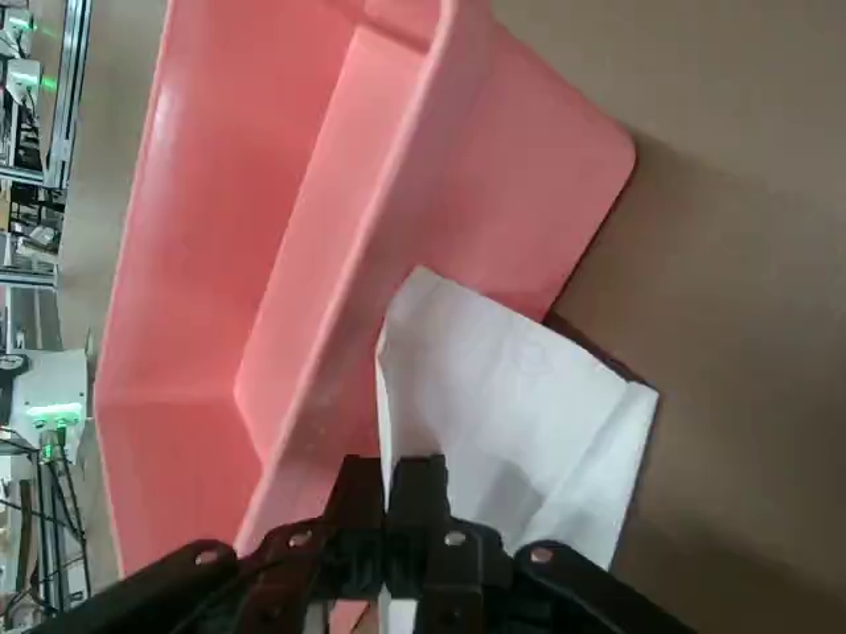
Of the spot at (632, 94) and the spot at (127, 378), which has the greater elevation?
the spot at (127, 378)
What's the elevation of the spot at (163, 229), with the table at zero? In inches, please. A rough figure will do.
3 inches
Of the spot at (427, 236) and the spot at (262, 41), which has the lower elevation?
the spot at (262, 41)
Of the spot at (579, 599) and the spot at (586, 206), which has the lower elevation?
the spot at (586, 206)
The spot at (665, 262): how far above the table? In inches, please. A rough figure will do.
0 inches
